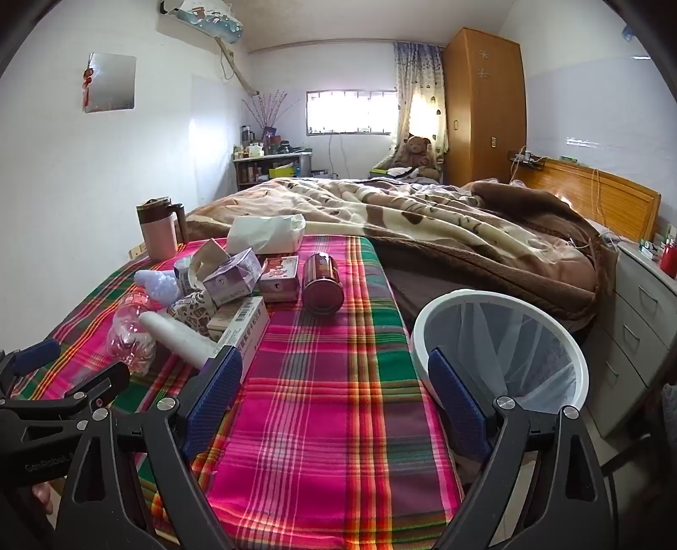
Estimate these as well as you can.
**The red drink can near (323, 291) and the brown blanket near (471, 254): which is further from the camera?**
brown blanket

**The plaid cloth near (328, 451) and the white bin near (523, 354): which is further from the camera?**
white bin

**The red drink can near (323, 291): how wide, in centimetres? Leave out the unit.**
4.4

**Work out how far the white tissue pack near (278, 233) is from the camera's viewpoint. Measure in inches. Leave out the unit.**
18.3

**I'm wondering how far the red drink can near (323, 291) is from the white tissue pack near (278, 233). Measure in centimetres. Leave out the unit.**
20.5

